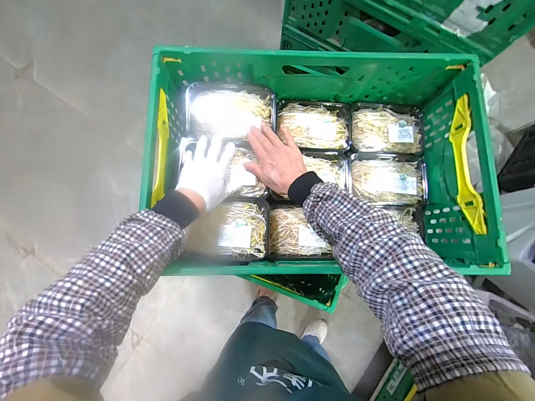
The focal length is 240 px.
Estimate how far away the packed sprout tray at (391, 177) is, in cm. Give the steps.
Opposite edges: (350, 180), (422, 180)
Actual size: about 17.1 cm
Apparent size = 422 - 350 = 72 px
Depth = focal length * actual size / apparent size = 240 * 17.1 / 72 = 57.0 cm
